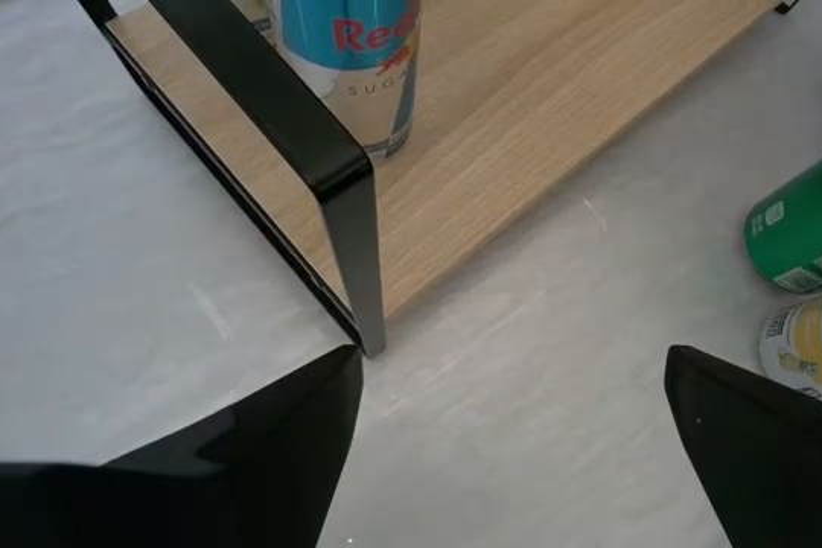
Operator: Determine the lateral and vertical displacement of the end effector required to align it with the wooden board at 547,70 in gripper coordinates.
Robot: 32 millimeters to the right, 70 millimeters up
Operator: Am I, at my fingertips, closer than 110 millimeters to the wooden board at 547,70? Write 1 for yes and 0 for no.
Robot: 0
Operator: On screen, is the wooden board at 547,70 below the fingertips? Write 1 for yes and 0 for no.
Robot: 0
